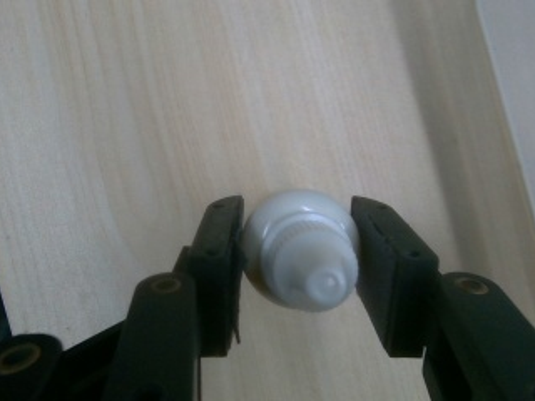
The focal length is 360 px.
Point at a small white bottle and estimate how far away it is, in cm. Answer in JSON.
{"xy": [300, 234], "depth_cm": 8.0}
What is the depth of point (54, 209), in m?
0.135
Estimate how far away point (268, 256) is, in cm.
8.4
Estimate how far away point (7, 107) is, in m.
0.133
